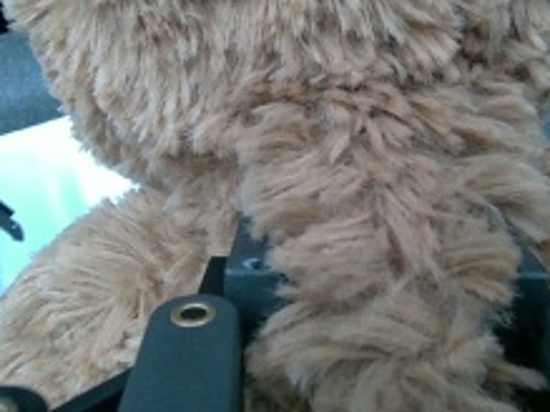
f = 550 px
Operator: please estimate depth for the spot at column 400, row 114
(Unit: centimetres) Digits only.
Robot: 8.2
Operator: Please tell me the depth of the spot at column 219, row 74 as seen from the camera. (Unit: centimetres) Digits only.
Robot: 8.7
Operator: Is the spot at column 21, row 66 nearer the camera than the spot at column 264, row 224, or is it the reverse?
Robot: spot at column 264, row 224
